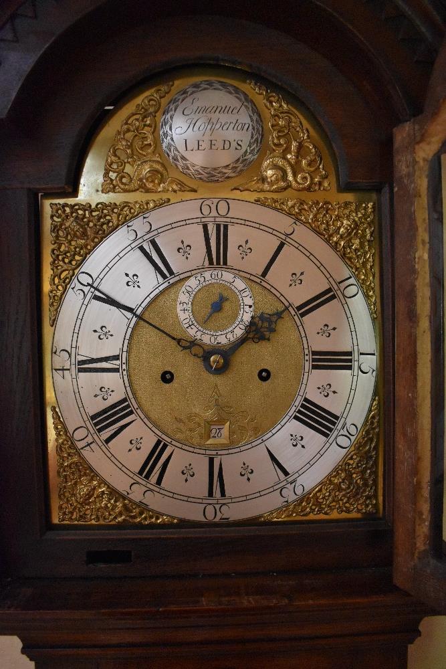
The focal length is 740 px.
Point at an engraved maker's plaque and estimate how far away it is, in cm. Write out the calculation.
Location: (210, 131)
Edges: (162, 115), (260, 146)
Span in the image = √((260 − 162)² + (146 − 115)²) = 103 px
Physical span ≈ 9.0 cm
Distance = focal length × physical span / span in the image = 740 × 9.0 / 103 = 64.7 cm
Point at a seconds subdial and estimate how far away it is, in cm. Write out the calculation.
Location: (215, 306)
Edges: (180, 293), (250, 320)
Span in the image = √((250 − 180)² + (320 − 293)²) = 75 px
Physical span ≈ 6.7 cm
Distance = focal length × physical span / span in the image = 740 × 6.7 / 75 = 66.1 cm
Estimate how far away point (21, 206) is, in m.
0.644
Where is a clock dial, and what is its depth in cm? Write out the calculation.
Location: (213, 360)
Edges: (77, 445), (350, 271)
Span in the image = √((350 − 77)² + (445 − 271)²) = 324 px
Physical span ≈ 28.8 cm
Distance = focal length × physical span / span in the image = 740 × 28.8 / 324 = 65.8 cm
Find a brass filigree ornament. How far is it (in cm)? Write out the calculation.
Location: (83, 237)
Edges: (49, 308), (161, 199)
Span in the image = √((161 − 49)² + (308 − 199)²) = 156 px
Physical span ≈ 13.9 cm
Distance = focal length × physical span / span in the image = 740 × 13.9 / 156 = 65.9 cm
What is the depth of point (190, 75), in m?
0.662
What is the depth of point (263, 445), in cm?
66.3
